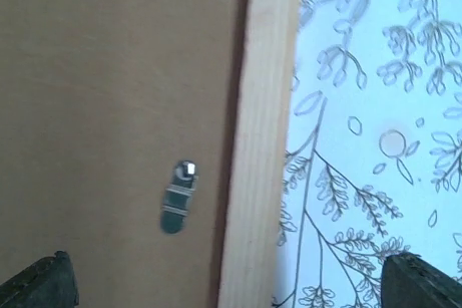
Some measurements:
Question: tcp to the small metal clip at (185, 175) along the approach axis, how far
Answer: About 48 millimeters.

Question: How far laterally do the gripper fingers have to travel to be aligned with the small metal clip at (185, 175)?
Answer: It's 13 millimeters to the left.

